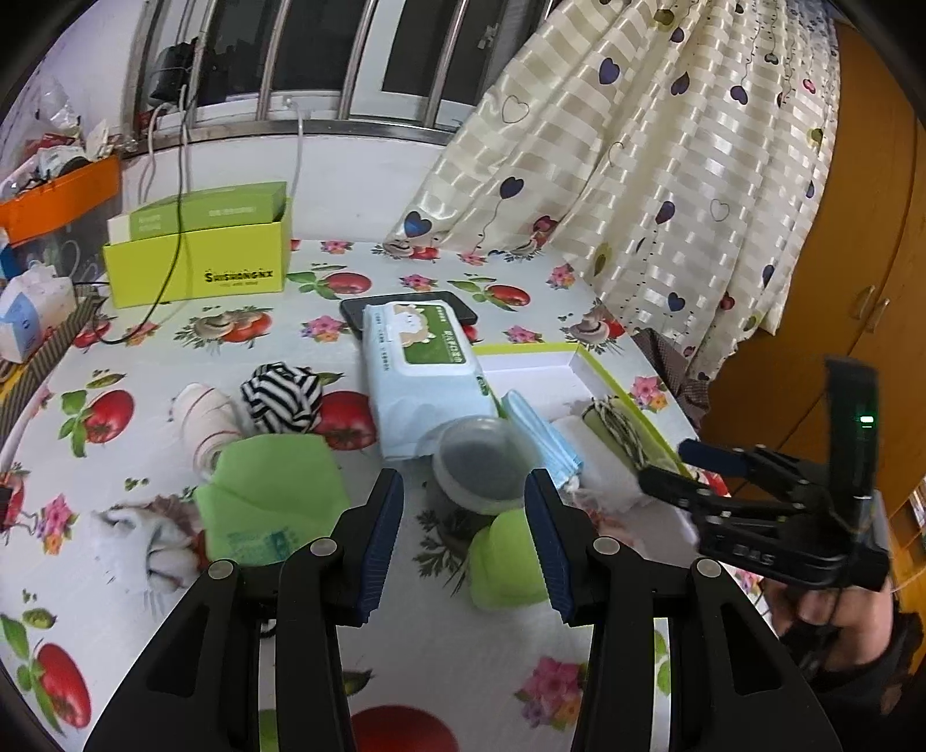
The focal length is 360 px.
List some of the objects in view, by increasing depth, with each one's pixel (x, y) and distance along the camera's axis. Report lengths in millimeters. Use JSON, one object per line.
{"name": "light green cloth", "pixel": [504, 570], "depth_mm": 161}
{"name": "light green cloth", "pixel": [267, 497], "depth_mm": 178}
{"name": "white bandage roll", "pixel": [206, 418], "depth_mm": 197}
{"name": "clear plastic container", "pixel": [483, 465], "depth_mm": 212}
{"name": "black white striped cloth", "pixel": [279, 398], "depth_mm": 237}
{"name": "wet wipes package", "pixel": [425, 375], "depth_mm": 255}
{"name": "blue face mask", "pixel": [562, 462], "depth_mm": 259}
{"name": "white bandage roll", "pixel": [603, 473], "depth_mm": 266}
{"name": "yellow shoe box", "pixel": [249, 258], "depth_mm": 361}
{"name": "black smartphone", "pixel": [352, 310], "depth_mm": 387}

